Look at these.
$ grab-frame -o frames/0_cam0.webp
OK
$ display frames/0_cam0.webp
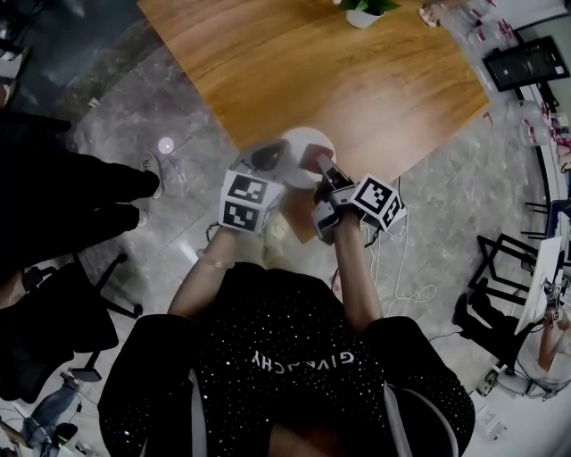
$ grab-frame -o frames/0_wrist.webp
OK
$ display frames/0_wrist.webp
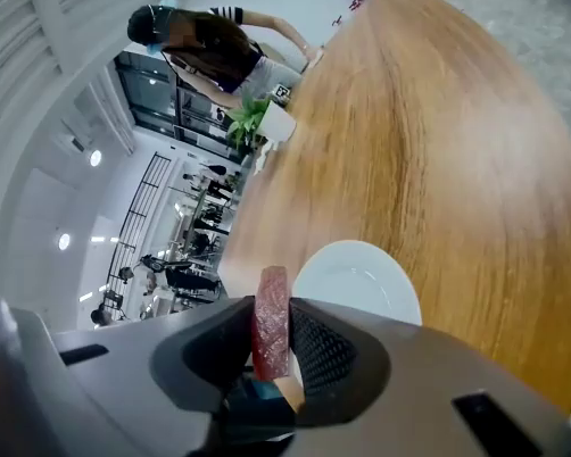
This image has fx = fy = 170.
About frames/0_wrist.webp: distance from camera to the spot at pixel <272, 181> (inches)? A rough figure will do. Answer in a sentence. The depth is 20 in.
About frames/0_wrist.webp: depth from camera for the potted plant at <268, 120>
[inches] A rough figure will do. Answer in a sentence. It's 17 in away.
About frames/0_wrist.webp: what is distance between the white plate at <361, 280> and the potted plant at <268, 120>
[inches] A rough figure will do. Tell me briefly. Approximately 18 in.
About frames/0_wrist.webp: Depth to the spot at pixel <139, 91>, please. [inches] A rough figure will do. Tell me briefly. Maybe 129 in.
